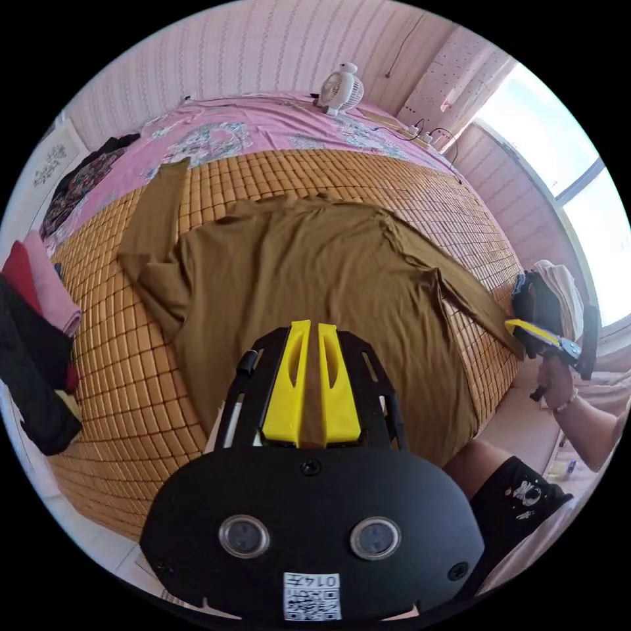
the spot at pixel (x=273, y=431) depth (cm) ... 6.0
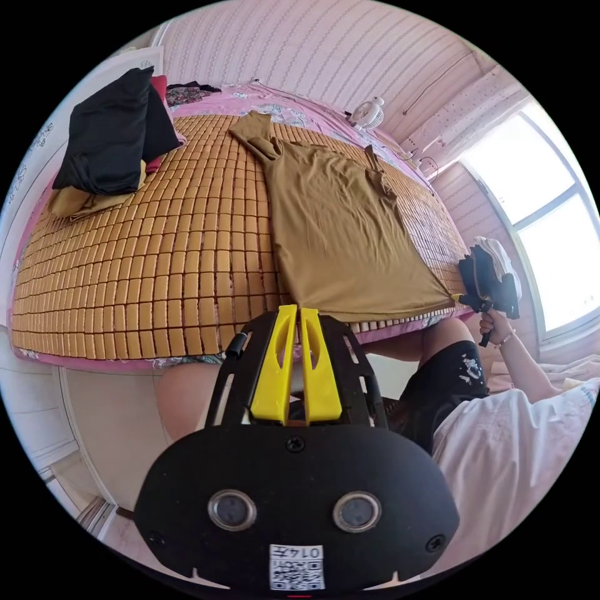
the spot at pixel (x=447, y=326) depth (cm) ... 45.9
